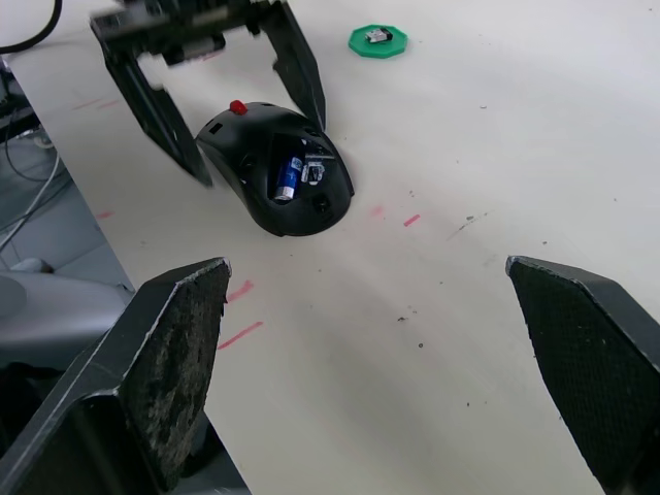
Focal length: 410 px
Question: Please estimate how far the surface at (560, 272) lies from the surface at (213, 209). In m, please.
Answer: around 0.185 m

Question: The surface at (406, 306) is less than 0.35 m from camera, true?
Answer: yes

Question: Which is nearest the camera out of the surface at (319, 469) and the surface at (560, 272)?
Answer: the surface at (560, 272)

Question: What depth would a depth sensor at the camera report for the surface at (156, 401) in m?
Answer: around 0.063 m

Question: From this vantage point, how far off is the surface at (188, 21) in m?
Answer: around 0.192 m

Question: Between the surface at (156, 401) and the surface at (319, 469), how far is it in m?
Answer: around 0.103 m

